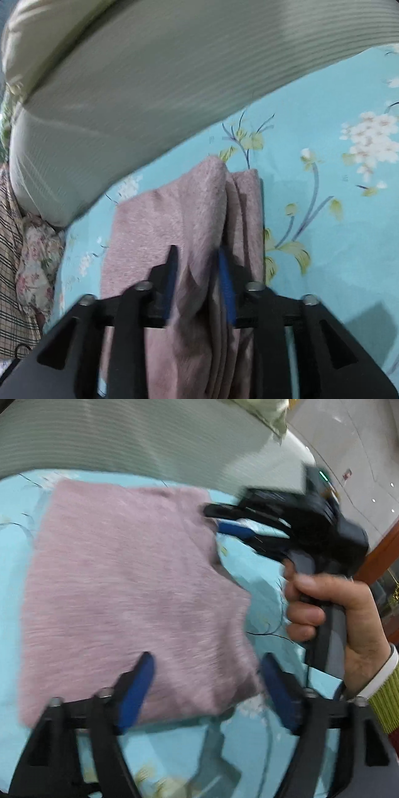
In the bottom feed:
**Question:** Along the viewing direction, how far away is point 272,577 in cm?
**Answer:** 31.8

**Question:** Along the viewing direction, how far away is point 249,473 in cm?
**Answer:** 43.1

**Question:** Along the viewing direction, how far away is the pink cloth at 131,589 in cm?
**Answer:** 16.8

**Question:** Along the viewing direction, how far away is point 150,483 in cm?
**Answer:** 32.3

